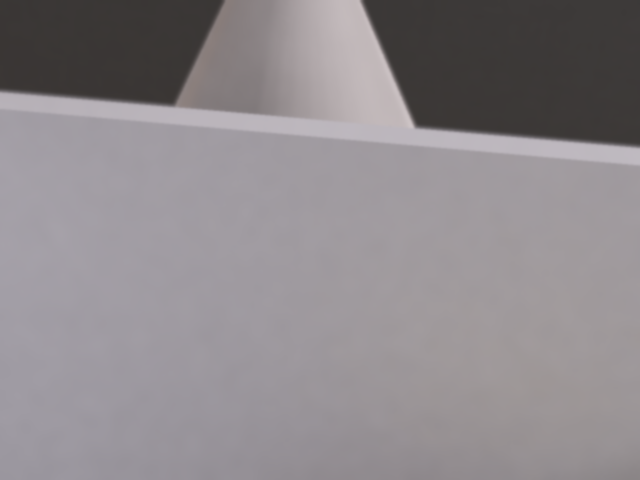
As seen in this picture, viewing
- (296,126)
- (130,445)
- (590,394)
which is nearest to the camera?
(296,126)

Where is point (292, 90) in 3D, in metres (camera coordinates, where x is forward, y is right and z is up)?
(0.383, -0.007, 0.041)

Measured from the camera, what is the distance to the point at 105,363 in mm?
415

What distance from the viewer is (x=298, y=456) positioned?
42.8 centimetres

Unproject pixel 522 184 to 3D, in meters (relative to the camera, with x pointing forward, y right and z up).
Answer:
(0.360, 0.052, 0.014)

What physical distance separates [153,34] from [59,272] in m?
0.378

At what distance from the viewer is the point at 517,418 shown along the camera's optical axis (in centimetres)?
40.8

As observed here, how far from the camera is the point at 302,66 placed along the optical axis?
382mm

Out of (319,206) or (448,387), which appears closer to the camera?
(319,206)

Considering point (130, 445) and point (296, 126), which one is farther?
point (130, 445)

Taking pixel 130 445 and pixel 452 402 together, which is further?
pixel 130 445

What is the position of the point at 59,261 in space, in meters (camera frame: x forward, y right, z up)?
(0.394, -0.073, -0.006)

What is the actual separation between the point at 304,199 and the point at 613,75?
0.354 meters

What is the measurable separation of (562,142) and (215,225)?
0.094 metres

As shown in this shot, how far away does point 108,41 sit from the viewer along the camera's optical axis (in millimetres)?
766

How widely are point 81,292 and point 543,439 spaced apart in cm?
14.0

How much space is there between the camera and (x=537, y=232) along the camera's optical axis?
0.369 m

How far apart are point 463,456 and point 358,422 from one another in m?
0.033

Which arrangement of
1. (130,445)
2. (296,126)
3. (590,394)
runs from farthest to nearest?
(130,445) > (590,394) > (296,126)

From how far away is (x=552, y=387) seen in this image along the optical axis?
0.400 m

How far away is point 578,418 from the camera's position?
40.5 cm

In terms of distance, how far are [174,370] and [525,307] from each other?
10.5 cm

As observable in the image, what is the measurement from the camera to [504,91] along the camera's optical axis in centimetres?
70.9
